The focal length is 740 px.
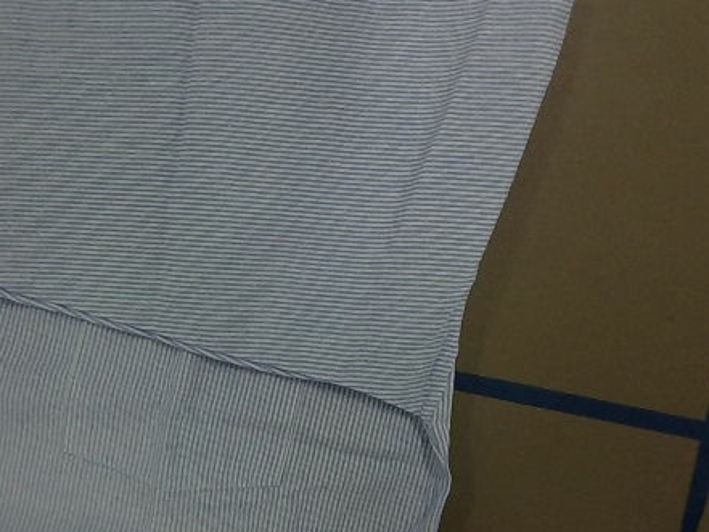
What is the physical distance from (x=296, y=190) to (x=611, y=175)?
15.8 centimetres

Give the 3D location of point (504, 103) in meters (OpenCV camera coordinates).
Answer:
(0.072, -0.079, 0.370)

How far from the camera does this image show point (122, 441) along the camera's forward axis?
36.2 centimetres

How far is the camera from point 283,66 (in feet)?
1.204

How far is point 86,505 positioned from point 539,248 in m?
0.260

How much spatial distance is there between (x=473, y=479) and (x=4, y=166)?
0.282m

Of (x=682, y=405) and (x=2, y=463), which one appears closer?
(x=2, y=463)

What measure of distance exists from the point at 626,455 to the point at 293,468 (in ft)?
0.550

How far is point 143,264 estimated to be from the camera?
0.362 meters

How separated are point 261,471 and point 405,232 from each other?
13.8 cm

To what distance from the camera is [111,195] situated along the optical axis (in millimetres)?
361

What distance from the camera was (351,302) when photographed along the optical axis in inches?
14.50

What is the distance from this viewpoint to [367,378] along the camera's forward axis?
0.367m

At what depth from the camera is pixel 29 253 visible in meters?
0.358

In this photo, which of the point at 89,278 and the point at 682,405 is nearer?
the point at 89,278

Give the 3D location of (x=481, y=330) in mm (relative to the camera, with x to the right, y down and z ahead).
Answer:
(63, 32, 380)

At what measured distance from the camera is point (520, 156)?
371 mm

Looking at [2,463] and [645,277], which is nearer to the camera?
[2,463]

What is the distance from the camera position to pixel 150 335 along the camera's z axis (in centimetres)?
36.2

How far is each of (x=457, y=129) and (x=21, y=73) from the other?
21.7 cm

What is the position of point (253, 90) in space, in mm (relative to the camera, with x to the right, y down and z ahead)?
(-50, -87, 366)
